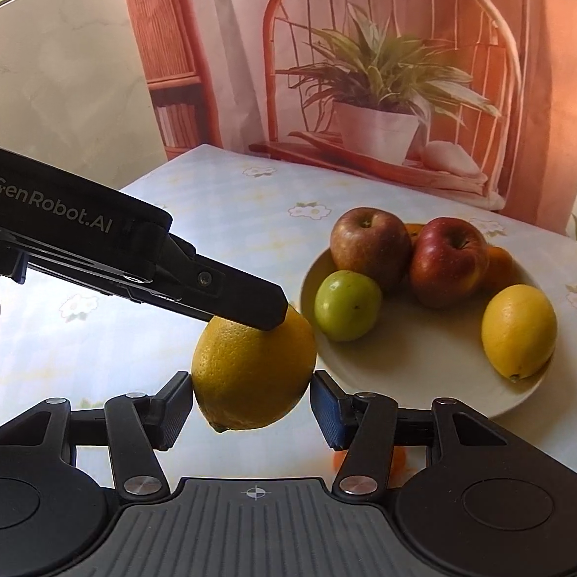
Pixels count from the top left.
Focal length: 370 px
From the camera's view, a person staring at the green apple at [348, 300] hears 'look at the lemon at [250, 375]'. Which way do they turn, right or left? left
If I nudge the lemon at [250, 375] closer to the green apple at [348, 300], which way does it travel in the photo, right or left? right
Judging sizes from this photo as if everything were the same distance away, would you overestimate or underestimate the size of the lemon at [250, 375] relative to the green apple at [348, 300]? overestimate
